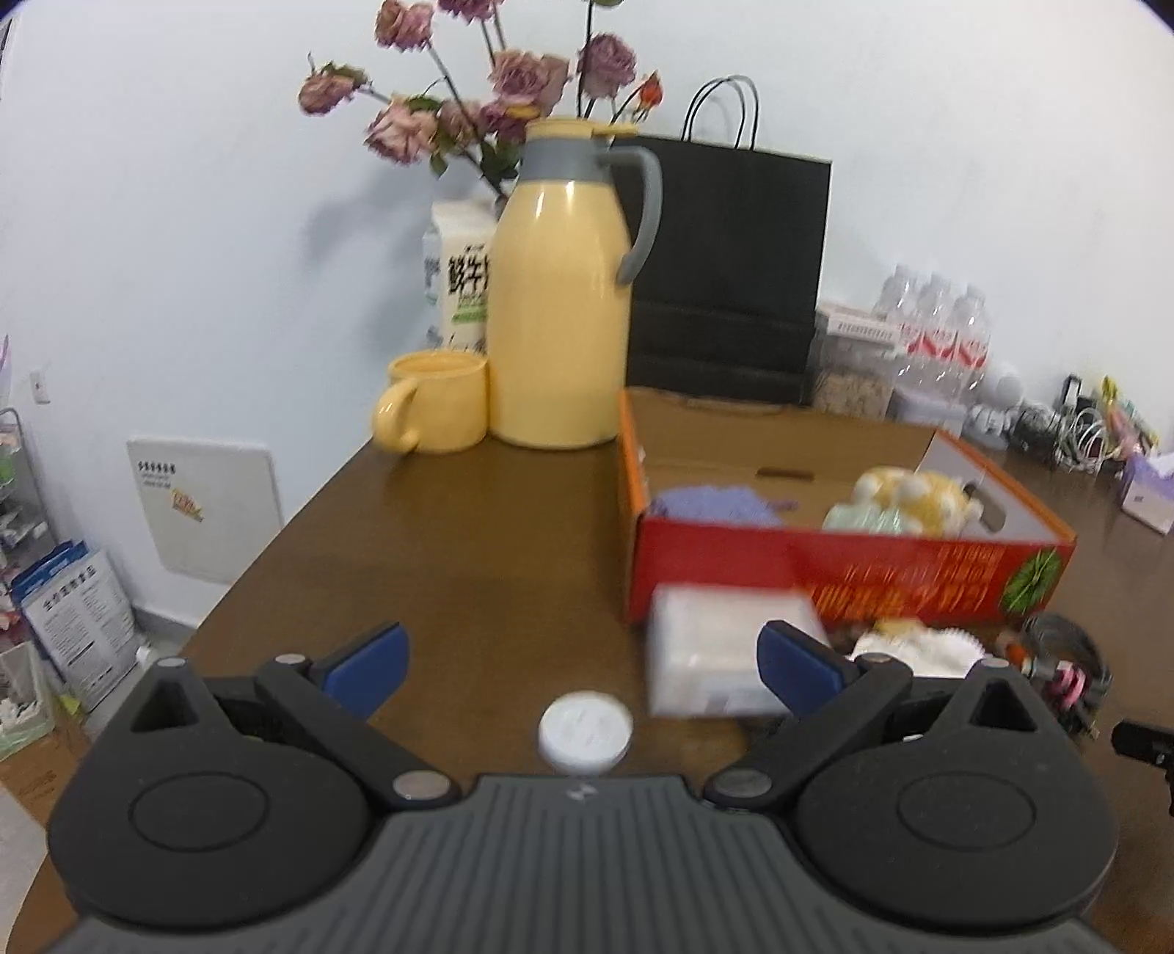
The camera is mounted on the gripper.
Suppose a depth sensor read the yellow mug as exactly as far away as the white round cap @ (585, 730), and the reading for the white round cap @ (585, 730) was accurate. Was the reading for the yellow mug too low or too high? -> Too low
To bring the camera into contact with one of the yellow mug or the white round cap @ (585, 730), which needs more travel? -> The yellow mug
